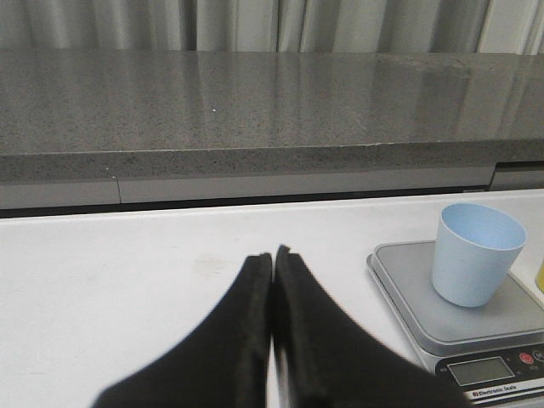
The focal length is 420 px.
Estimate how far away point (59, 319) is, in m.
0.429
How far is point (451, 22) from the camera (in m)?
1.206
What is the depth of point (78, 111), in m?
0.673
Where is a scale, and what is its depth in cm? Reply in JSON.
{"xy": [486, 348], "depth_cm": 39.0}
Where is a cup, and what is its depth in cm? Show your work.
Location: (471, 267)
Edges: (447, 299), (492, 208)
Apparent size = sqrt((492 - 447)**2 + (299 - 208)**2) = 102 px
True size ~ 10.1 cm
Depth = focal length * true size / apparent size = 420 * 10.1 / 102 = 41.6 cm
